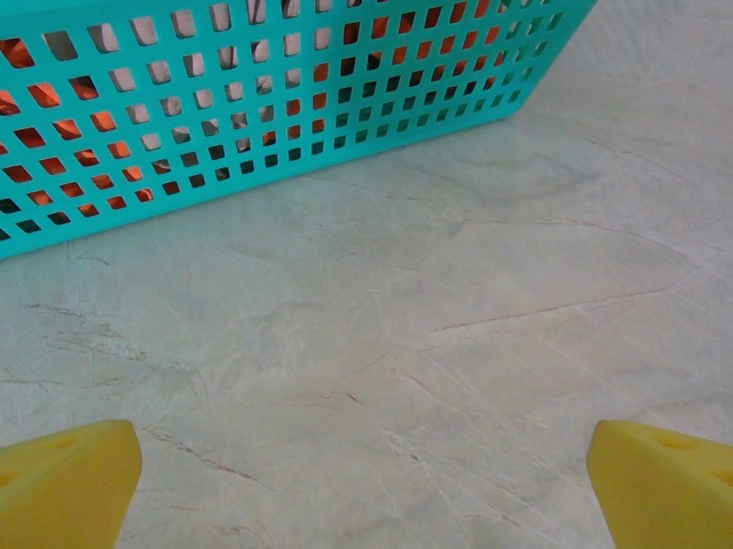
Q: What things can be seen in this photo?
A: A basket with items inside, a marbled surface, two gripper fingers
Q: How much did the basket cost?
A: I can't tell the basket's price from a photo.
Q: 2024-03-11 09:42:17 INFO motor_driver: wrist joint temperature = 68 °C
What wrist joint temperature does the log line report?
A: 68 °C
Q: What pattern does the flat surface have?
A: It has a marble-like pattern with thin, irregular veins.
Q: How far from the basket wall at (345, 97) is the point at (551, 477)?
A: approximately 15.2 cm
